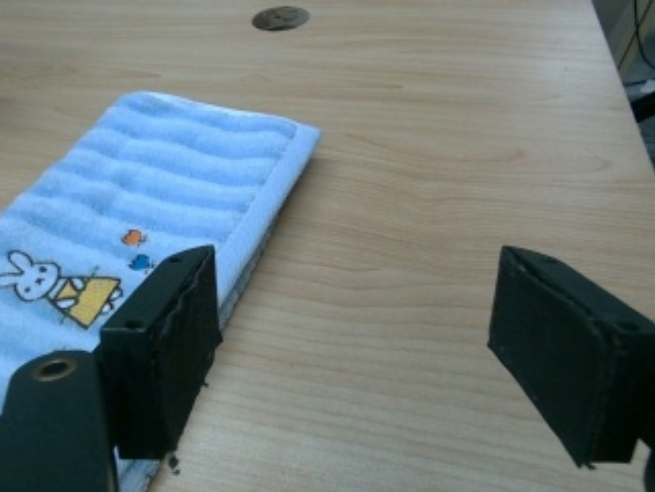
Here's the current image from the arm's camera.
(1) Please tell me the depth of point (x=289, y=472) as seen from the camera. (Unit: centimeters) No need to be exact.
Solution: 14
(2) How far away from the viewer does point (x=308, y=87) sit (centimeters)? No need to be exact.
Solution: 30
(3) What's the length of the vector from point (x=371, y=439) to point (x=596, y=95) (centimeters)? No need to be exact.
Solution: 25
